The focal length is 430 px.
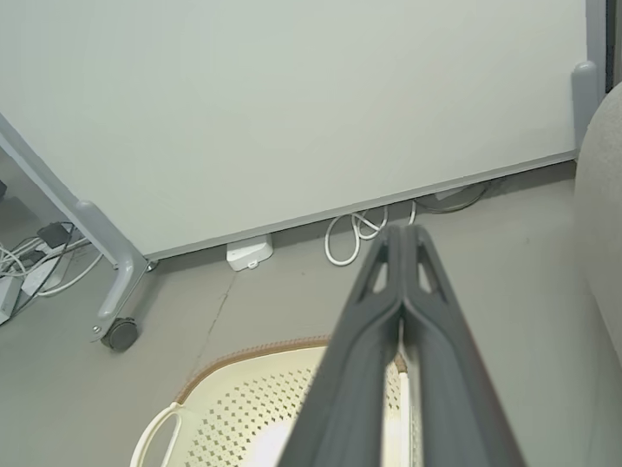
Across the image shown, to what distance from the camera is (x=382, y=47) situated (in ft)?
2.044

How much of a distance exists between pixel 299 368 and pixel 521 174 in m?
0.590

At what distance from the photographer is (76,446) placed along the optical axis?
31.58 inches

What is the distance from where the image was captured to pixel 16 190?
200.2 cm

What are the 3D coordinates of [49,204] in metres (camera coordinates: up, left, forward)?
(0.108, 0.922, 1.720)

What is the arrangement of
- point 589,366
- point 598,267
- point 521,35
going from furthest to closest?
point 521,35 > point 589,366 > point 598,267

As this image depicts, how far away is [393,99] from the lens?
2.217 feet

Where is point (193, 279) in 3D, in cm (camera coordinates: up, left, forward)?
(-10.0, 25.3, 102.1)

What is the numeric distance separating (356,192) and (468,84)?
29.1 centimetres

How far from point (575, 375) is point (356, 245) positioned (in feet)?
1.541

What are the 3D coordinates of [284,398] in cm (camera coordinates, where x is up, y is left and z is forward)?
(-22.3, 3.3, 60.1)

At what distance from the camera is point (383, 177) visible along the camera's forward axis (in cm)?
78.5

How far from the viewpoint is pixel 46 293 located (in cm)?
125.4

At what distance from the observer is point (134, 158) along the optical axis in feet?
2.761

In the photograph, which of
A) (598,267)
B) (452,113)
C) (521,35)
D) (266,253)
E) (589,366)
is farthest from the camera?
(266,253)

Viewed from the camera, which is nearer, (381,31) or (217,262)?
(381,31)

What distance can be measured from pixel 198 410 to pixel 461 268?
1.465ft

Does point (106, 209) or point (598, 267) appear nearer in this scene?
point (598, 267)

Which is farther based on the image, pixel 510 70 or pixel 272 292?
pixel 272 292

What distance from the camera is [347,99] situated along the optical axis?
0.690 metres

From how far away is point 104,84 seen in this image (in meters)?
0.747

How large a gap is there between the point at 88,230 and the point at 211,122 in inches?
15.12

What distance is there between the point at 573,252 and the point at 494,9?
40.2 cm
